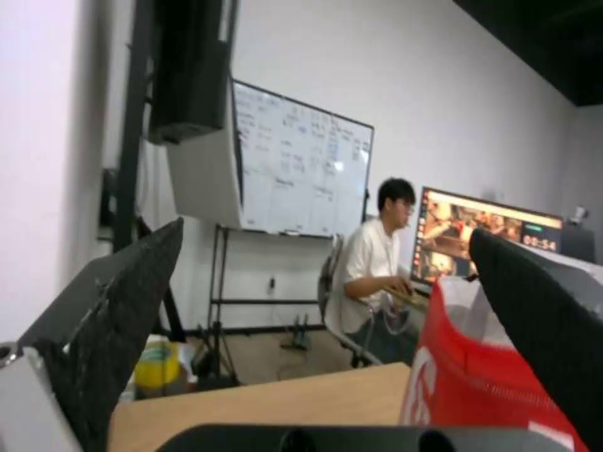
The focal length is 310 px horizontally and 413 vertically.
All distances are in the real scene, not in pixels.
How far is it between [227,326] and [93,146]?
2.27 meters

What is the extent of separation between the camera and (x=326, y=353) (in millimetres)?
2916

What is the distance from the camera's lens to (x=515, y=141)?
4610mm

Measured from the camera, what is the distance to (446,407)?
27.5 cm

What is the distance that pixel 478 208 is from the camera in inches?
55.80

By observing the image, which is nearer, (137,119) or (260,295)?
(137,119)

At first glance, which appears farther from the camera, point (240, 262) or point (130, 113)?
point (240, 262)

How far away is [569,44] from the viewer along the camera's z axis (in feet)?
14.35

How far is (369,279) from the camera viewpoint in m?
1.86

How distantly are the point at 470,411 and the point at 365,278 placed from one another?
1632mm

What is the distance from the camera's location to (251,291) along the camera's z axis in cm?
290.8

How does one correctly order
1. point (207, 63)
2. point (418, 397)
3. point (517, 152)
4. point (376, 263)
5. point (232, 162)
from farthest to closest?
1. point (517, 152)
2. point (376, 263)
3. point (232, 162)
4. point (207, 63)
5. point (418, 397)

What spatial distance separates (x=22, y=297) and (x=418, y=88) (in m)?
3.82

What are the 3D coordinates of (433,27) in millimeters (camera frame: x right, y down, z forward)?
(1560, -1757, 3577)

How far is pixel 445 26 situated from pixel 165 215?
3550 millimetres

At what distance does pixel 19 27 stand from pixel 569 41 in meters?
6.03

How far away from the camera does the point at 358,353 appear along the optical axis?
1.92m

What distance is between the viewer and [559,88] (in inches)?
190.37

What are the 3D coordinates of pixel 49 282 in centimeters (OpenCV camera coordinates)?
(-40.1, 6.8, 47.9)

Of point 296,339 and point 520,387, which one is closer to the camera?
point 520,387

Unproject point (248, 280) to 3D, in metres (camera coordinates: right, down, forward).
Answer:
(-0.499, 0.385, 2.875)

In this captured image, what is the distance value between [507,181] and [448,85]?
1.75 meters

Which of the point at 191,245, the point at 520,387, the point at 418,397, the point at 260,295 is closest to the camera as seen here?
the point at 520,387
